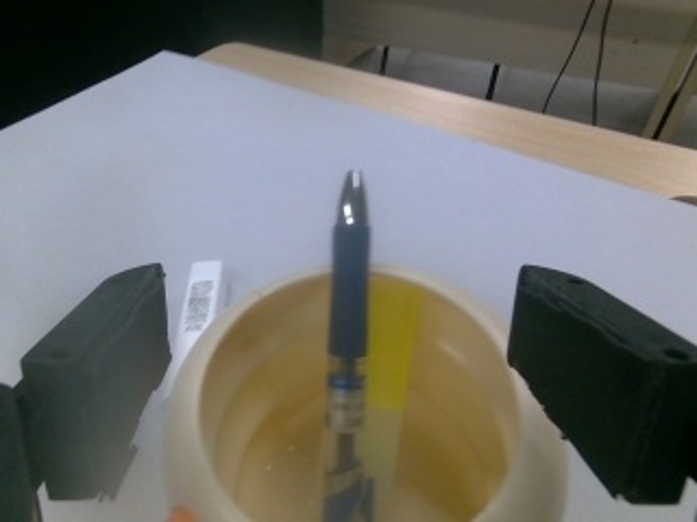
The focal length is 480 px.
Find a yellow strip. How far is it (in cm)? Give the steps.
Position in the image: (399, 327)
Edge pixels: (387, 473), (396, 282)
Size in pixels = sqrt((396 - 387)^2 + (473 - 282)^2) = 191 px
Physical size ≈ 5.9 cm
Distance from the camera = focal length * physical size / size in pixels = 480 * 5.9 / 191 = 14.8 cm
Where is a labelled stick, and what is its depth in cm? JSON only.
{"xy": [201, 294], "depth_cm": 25.2}
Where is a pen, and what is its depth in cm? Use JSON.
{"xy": [351, 286], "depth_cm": 13.5}
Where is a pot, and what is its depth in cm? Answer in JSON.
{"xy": [497, 327], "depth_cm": 12.5}
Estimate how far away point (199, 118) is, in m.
0.44
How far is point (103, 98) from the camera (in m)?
0.49
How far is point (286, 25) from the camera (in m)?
1.22
